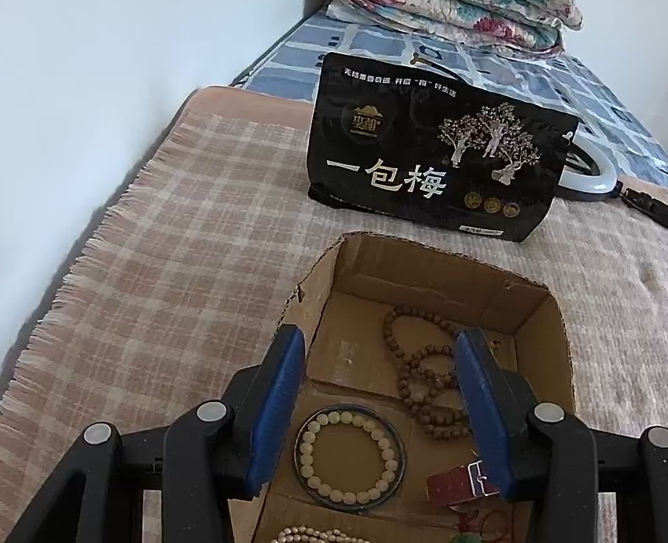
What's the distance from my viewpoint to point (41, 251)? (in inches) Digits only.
10.6
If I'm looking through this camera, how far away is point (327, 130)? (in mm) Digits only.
332
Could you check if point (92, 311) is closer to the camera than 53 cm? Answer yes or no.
Yes
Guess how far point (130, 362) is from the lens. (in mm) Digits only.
249
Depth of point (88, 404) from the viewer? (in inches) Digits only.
8.8
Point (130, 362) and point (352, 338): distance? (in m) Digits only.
0.161
